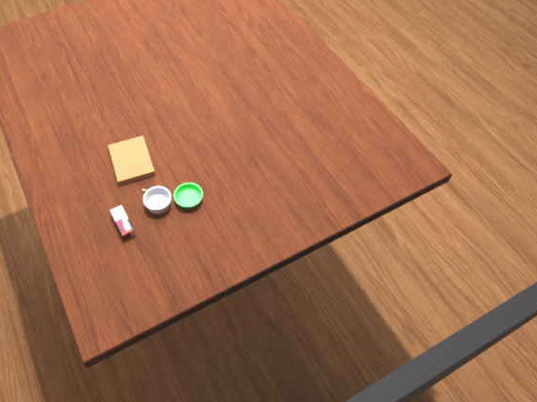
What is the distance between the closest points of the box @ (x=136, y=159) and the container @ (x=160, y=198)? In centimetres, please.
4 centimeters
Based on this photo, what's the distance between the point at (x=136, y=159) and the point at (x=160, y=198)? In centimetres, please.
10 centimeters
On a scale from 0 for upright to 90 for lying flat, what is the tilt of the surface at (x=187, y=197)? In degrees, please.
90 deg
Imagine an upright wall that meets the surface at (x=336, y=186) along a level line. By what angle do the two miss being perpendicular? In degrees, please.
0 deg
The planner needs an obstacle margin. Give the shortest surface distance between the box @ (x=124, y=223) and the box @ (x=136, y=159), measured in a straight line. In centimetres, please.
6 centimeters
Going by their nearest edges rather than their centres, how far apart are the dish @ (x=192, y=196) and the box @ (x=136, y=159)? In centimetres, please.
6 centimeters
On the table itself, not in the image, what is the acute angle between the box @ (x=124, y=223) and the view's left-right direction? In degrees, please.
58 deg
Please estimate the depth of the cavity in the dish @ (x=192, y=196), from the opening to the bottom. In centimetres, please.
1 centimeter
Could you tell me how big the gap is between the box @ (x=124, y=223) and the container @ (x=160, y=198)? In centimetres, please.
4 centimeters
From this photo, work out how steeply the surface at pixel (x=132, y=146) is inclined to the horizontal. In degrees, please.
0 deg
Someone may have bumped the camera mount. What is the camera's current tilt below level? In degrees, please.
58 deg
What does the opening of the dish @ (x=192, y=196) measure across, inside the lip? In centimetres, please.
5 centimeters
